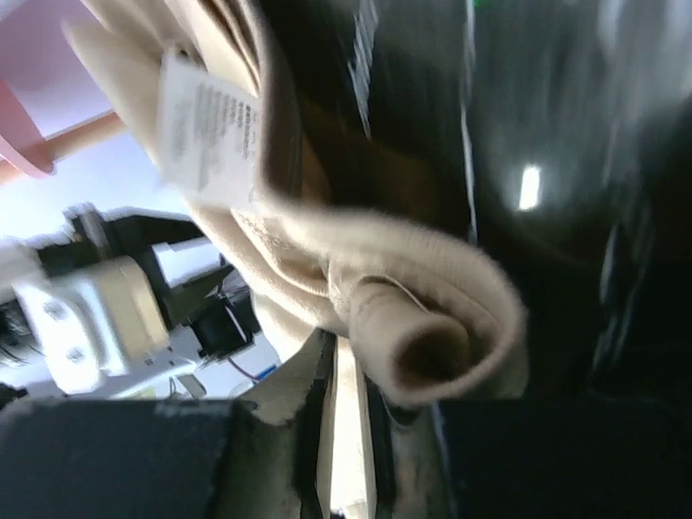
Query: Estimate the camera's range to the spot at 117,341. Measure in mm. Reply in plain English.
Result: The distance between the lens and the spot at 117,341 is 171 millimeters.
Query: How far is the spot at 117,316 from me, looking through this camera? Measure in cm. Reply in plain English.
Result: The distance from the camera to the spot at 117,316 is 17.0 centimeters.
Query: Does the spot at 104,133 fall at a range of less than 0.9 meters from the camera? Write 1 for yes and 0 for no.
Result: 1
